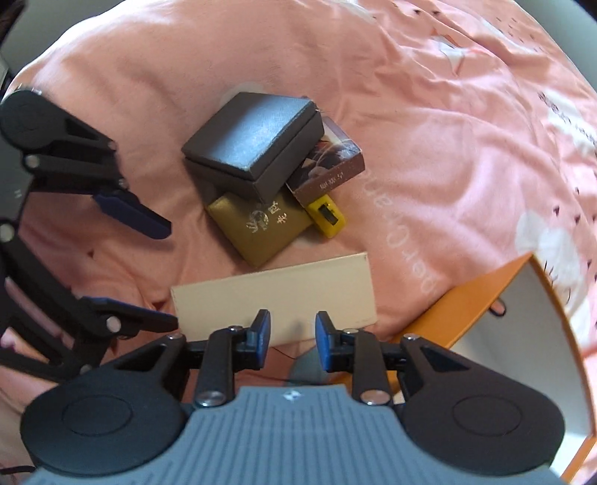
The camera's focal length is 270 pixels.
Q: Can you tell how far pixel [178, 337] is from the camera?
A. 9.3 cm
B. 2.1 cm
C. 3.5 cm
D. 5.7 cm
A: A.
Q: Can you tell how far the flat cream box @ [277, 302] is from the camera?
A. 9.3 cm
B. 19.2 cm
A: B.
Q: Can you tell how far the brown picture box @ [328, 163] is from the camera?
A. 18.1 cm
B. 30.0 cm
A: A.
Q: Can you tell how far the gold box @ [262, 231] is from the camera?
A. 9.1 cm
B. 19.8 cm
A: B.
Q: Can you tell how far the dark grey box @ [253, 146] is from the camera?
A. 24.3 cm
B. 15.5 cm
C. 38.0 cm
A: B.
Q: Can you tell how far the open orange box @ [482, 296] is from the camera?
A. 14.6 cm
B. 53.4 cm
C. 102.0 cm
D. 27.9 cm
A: A.
